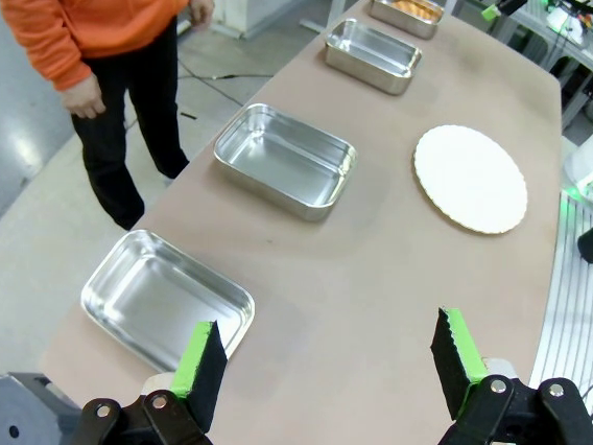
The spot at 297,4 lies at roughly 2418 millimeters from the camera.
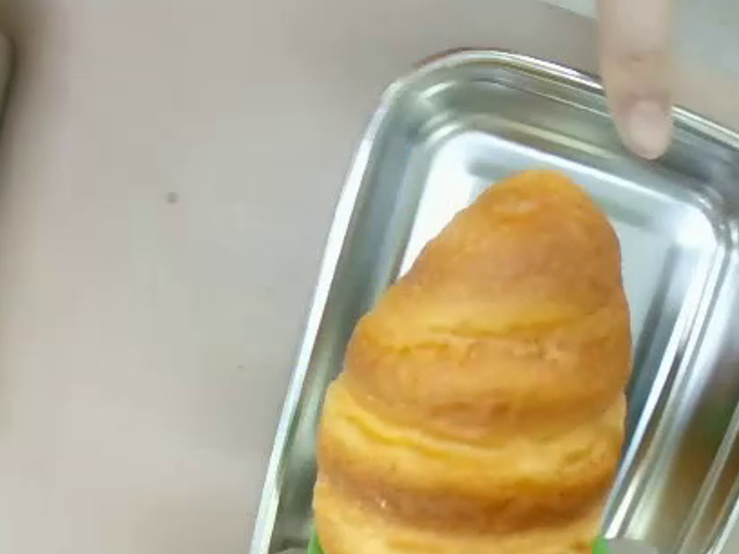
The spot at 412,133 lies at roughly 179 millimeters from the camera.
